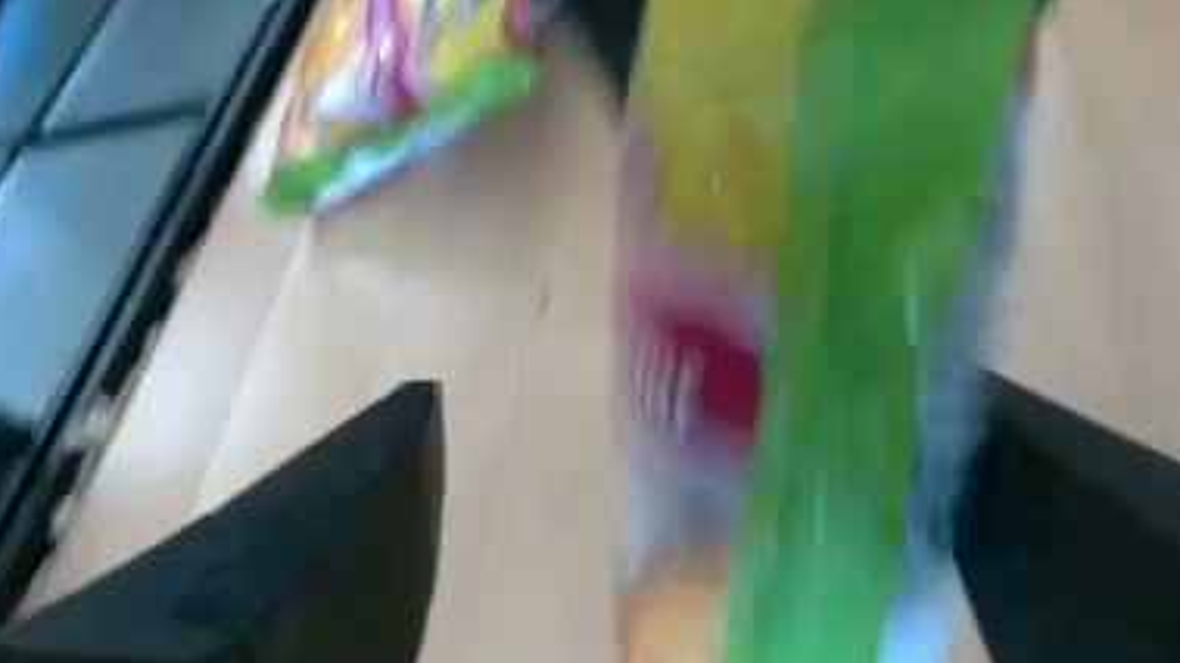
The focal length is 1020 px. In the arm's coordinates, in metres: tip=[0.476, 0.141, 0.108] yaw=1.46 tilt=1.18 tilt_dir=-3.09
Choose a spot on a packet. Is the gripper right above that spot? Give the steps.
Packet: at (415, 54)
Going straight down, the gripper lands at: (677, 430)
Error right in the image ≈ -0.084 m
Error up in the image ≈ 0.192 m
Image right, in the arm's axes = (cos(yaw), sin(yaw)) = (cos(1.46), sin(1.46)) = (0.111, 0.994)
Image up, in the arm's axes = (-sin(yaw), cos(yaw)) = (-0.994, 0.111)
Move = error right × image right + error up × image up = -0.084 × (0.111, 0.994) + 0.192 × (-0.994, 0.111) = (-0.200, -0.062) m
Target = tip + move = (0.476, 0.141) + (-0.200, -0.062) = (0.276, 0.079) m
Distance to move = √((-0.200)² + (-0.062)²) = 0.209 m
Lined up (within 0.02 m)? 0.209 ≥ 0.02, so no
